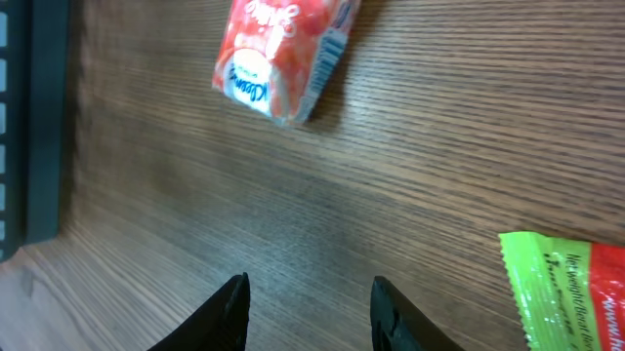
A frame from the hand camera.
### what's the forward distance to the green packet near x=564, y=272 from the fingertips along the approach axis
Give it in centimetres. Digits only.
0.9

### Sighting down the gripper, is the green packet near x=564, y=272 within 5 cm of that line? Yes or no?
no

